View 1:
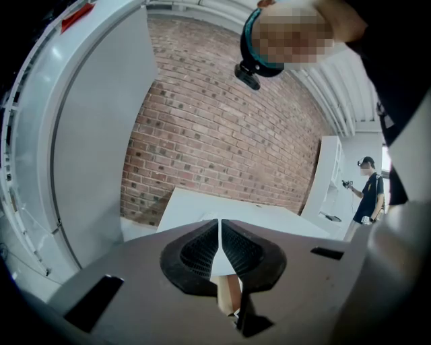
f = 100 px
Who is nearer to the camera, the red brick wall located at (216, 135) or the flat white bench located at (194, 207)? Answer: the flat white bench
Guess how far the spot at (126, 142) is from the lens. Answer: around 47.5 cm
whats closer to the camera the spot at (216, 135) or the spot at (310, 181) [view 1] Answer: the spot at (216, 135)
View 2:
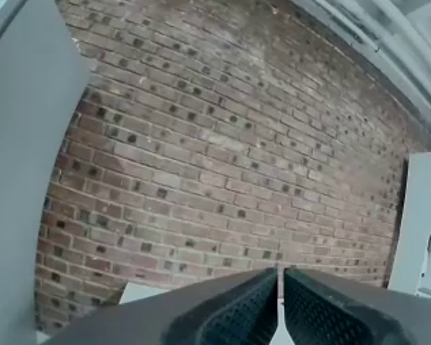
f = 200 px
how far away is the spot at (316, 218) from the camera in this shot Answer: around 101.2 cm
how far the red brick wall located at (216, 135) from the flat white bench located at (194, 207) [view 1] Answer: around 51.3 cm
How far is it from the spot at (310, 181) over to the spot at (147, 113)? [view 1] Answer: around 207.3 cm
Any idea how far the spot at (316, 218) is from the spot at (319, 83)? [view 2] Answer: around 80.9 cm
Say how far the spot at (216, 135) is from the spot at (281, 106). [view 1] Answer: around 80.6 cm
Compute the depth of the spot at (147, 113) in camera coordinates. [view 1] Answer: around 56.1 cm
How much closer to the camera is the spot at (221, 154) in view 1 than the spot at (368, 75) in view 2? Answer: 42.7 cm
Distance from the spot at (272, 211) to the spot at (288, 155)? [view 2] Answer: around 29.7 cm
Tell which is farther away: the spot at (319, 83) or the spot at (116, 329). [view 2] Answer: the spot at (319, 83)
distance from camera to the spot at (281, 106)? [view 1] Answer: around 85.2 cm
